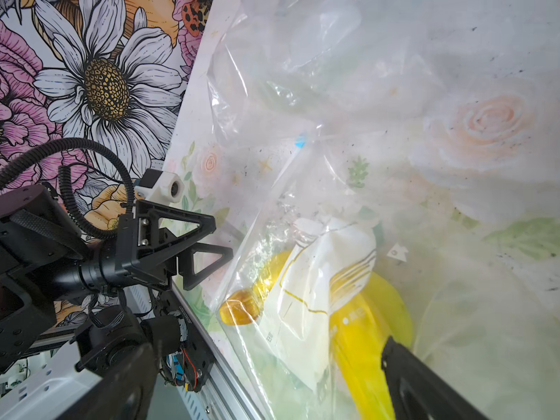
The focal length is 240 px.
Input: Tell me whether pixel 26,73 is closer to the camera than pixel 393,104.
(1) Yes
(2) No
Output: 2
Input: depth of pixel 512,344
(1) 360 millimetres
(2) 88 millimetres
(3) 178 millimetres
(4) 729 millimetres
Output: 3
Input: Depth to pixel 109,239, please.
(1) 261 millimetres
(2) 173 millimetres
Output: 1
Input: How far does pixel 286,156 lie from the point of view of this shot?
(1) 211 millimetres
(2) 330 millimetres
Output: 2
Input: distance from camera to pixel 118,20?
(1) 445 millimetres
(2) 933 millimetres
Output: 1
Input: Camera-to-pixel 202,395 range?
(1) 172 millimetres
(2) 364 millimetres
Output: 2
